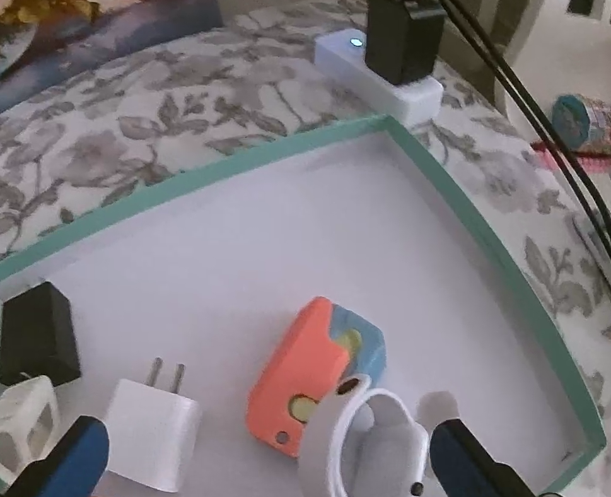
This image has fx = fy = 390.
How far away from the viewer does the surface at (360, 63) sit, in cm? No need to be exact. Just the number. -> 28
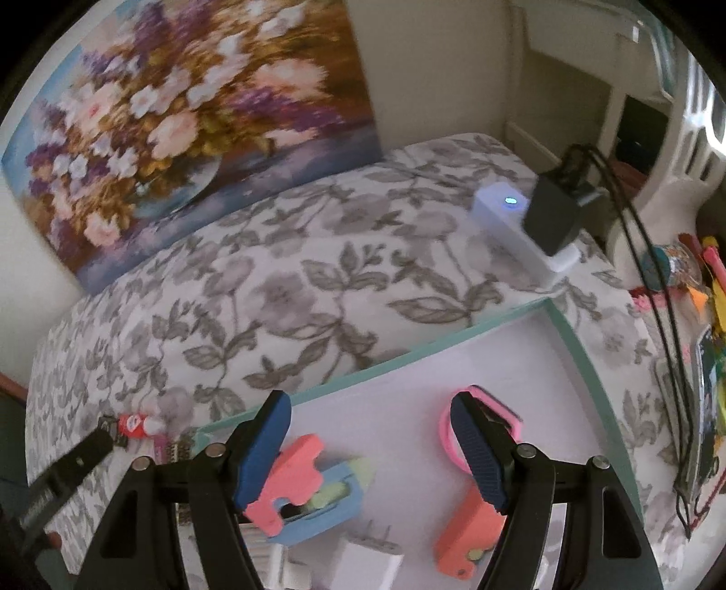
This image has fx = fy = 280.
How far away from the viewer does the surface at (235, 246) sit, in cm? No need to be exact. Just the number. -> 30
